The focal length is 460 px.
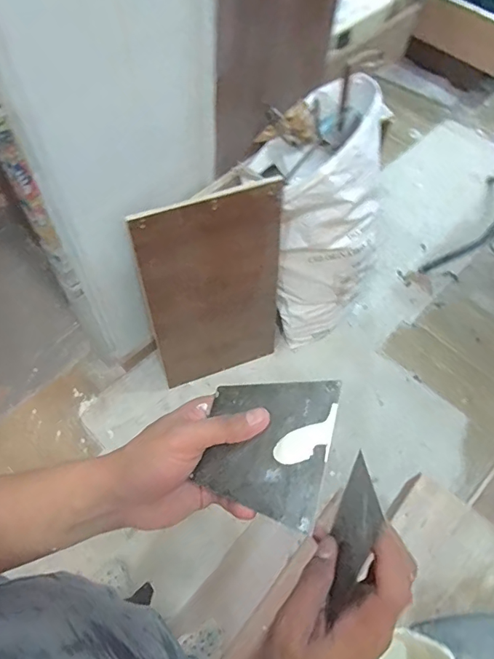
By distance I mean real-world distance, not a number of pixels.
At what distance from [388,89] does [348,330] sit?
1283 mm

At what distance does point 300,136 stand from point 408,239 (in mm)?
895

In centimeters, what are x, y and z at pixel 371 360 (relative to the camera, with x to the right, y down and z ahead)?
(44.4, 11.6, 167.9)

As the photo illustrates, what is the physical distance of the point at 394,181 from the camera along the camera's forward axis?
2.098m

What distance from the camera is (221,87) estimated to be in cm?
109.9

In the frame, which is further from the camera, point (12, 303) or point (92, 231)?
point (12, 303)

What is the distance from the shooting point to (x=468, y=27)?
209.1cm

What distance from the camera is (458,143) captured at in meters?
2.375

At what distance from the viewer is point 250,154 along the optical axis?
1308 mm

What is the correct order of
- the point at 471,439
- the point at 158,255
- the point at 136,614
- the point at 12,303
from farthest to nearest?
the point at 12,303, the point at 471,439, the point at 158,255, the point at 136,614

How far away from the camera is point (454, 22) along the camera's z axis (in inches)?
82.10

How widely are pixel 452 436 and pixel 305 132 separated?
105.3 centimetres

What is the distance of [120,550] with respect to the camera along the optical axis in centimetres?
134.2

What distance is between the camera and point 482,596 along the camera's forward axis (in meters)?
0.833

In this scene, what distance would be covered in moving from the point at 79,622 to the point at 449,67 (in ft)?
8.641

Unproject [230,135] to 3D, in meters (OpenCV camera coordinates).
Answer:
(-0.046, -0.498, 1.218)

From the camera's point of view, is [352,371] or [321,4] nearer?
[321,4]

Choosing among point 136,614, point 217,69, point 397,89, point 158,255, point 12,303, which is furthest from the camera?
point 397,89

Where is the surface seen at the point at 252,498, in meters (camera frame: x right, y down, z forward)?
(0.004, 0.118, 0.318)

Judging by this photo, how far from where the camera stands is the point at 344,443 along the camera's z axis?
4.994ft

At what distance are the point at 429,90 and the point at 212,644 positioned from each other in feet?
8.144

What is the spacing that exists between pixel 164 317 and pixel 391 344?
2.835 feet

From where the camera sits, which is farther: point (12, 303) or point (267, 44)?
point (12, 303)
